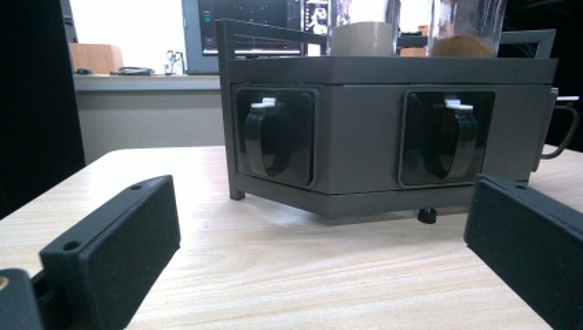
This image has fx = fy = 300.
The estimated depth of the box at (x=365, y=131) from the camera is 0.187 meters.
The estimated depth of the point at (x=219, y=132) from the camera is 1.608 meters.
The estimated depth of the point at (x=187, y=107) from the camera is 1.540 meters.
The estimated depth of the point at (x=99, y=40) from the camera is 3.355 meters.
The estimated depth of the point at (x=253, y=205) from the camera is 0.244 meters.
The estimated depth of the point at (x=362, y=162) from the camera is 0.192 meters.
